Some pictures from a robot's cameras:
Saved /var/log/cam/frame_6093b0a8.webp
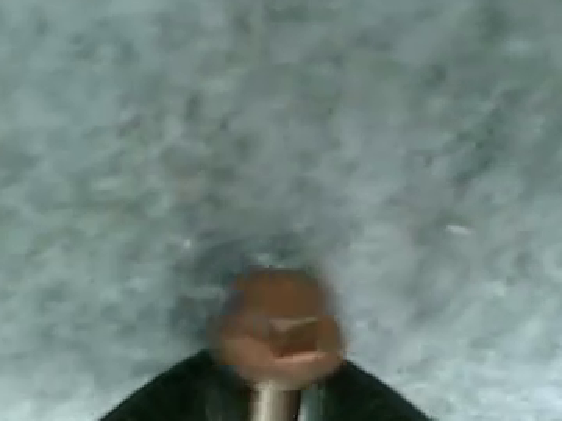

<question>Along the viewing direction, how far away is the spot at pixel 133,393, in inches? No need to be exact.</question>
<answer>4 inches.</answer>
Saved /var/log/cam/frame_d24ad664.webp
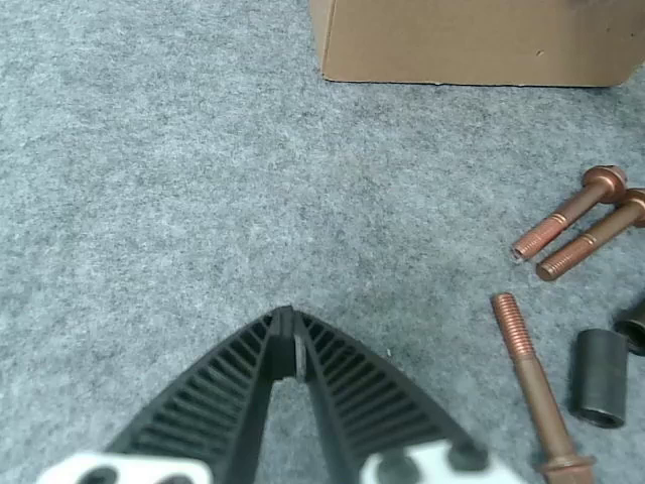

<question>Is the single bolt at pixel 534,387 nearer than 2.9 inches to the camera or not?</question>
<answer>No.</answer>
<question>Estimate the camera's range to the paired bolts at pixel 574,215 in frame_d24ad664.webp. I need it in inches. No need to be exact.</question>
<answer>8 inches.</answer>
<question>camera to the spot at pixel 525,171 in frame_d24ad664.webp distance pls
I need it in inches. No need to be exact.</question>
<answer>9 inches.</answer>
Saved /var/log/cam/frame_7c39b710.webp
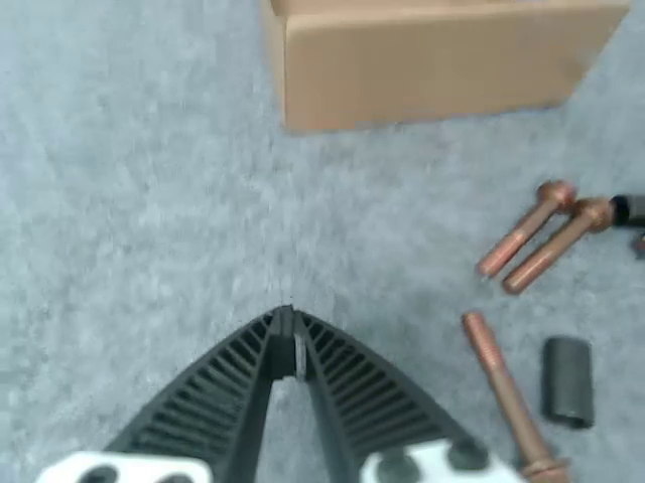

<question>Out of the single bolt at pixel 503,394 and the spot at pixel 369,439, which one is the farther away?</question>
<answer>The single bolt at pixel 503,394.</answer>
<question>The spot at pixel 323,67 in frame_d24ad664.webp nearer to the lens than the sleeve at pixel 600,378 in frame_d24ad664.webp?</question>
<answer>No.</answer>
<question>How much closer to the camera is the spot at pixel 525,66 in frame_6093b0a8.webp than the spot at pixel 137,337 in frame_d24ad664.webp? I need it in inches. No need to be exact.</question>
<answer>3 inches.</answer>
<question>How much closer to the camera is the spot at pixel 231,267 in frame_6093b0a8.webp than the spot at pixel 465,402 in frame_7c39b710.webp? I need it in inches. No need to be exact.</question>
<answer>3 inches.</answer>
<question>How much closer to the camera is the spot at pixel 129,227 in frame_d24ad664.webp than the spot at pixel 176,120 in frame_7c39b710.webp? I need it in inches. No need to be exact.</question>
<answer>3 inches.</answer>
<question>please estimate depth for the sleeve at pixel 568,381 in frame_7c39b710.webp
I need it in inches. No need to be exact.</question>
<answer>7 inches.</answer>
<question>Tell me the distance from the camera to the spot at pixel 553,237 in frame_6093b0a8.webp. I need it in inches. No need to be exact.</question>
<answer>5 inches.</answer>
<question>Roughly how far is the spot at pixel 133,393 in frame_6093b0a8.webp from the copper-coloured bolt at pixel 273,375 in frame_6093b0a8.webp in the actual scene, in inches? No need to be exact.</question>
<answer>1 inch.</answer>
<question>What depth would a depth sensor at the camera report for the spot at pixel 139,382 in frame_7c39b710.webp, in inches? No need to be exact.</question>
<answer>8 inches.</answer>
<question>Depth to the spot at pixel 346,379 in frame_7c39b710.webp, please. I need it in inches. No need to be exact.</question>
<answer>4 inches.</answer>
